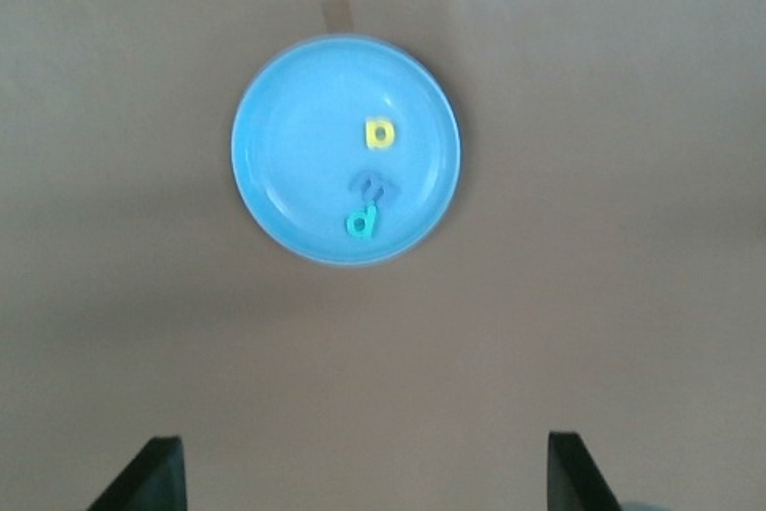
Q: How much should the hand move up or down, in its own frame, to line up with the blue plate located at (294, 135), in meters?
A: 0.097 m up.
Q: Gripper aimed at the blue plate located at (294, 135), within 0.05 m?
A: No.
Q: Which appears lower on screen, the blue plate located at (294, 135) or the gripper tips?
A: The gripper tips.
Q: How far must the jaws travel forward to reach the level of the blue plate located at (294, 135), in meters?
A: 0.390 m.
